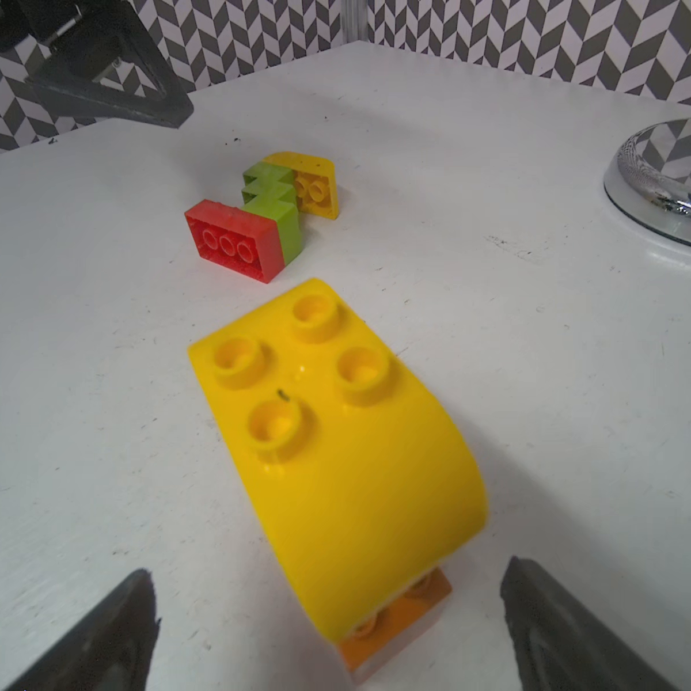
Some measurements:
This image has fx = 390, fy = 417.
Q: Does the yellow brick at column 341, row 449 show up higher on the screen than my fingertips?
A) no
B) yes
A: B)
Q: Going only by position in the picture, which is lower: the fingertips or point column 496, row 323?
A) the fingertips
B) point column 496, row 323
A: A)
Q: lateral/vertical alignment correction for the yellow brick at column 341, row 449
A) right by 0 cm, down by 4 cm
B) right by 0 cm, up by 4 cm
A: B)
